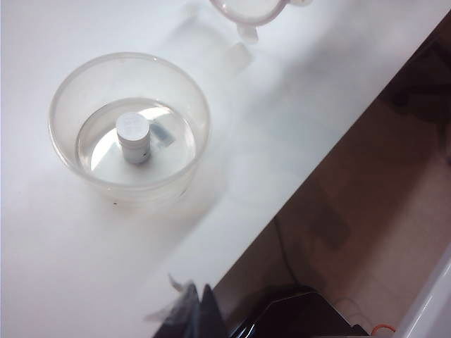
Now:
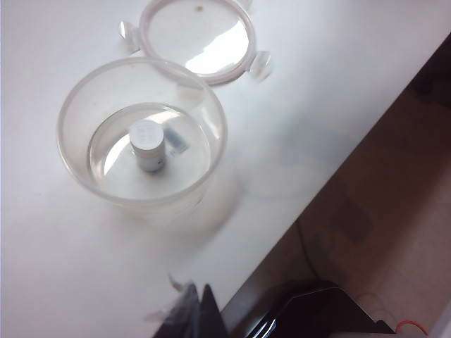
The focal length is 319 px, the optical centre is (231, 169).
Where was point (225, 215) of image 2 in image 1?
[208, 205]
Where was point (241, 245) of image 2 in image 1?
[223, 234]
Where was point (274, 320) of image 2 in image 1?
[253, 325]
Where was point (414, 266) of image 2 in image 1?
[388, 272]
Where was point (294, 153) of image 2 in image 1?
[274, 150]
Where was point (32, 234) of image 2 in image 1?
[18, 219]
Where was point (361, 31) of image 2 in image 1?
[337, 41]
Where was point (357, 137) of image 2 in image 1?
[333, 137]
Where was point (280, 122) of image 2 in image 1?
[261, 121]
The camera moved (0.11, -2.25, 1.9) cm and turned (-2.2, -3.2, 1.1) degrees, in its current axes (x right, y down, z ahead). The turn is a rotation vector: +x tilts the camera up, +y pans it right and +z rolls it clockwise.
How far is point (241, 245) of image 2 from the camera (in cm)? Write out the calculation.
Same point in image 1: (223, 234)
Lens distortion: small
Without the rotation = (223, 234) rotated by (2.2, 3.2, -1.1) degrees = (242, 221)
Parallax in y = 221 - 245 = -24 px
Pixels from centre = 221 - 169 = 52 px
Depth = (focal length * move down - pixels from centre * move ahead) / parallax = (319 * (-2.25) - 52 * 1.9) / (-24) = (-717.75 - 98.8) / (-24) = -816.55 / (-24) = 34.0 cm
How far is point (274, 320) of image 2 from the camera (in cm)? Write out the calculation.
Same point in image 1: (253, 325)
Lens distortion: small
Without the rotation = (253, 325) rotated by (2.2, 3.2, -1.1) degrees = (273, 310)
Parallax in y = 310 - 320 = -10 px
Pixels from centre = 310 - 169 = 141 px
Depth = (focal length * move down - pixels from centre * move ahead) / parallax = (319 * (-2.25) - 141 * 1.9) / (-10) = (-717.75 - 267.9) / (-10) = -985.65 / (-10) = 98.6 cm
